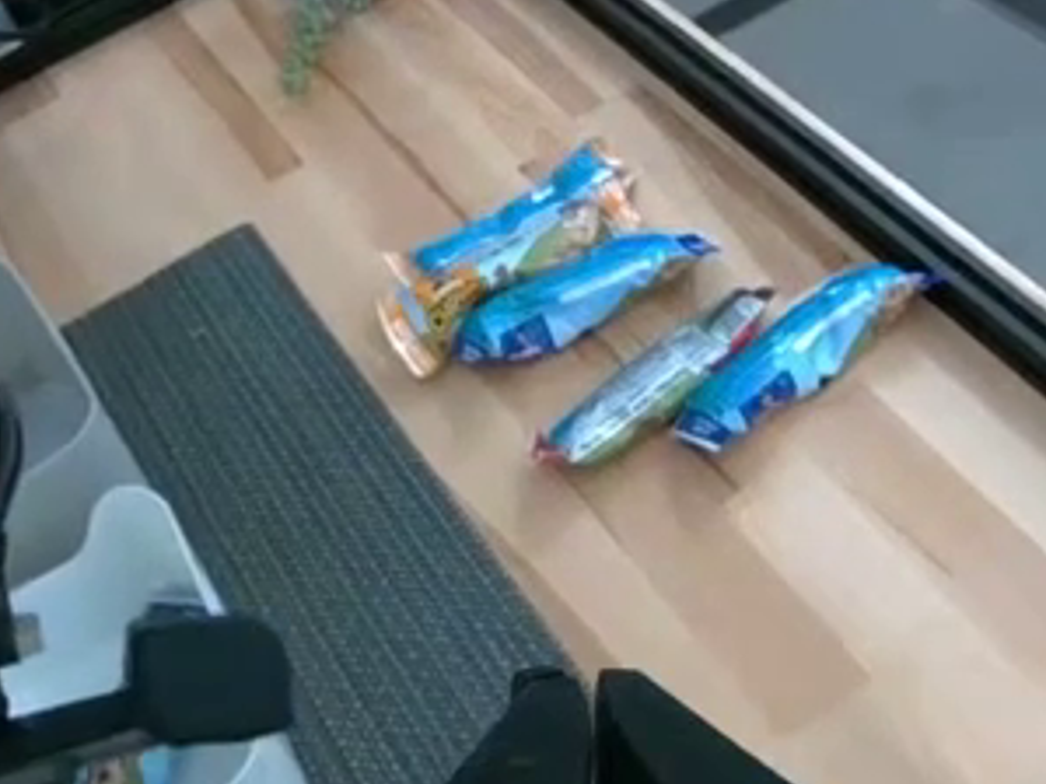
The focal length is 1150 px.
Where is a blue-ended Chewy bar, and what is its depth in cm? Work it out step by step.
Location: (526, 320)
Opposite edges: (457, 356), (702, 237)
Span in pixels = sqrt((702 - 457)^2 + (356 - 237)^2) = 272 px
Physical span ≈ 12.9 cm
Depth = focal length * physical span / span in pixels = 1150 * 12.9 / 272 = 54.5 cm
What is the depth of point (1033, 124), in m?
1.677
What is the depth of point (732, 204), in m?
0.562
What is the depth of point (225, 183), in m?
0.637
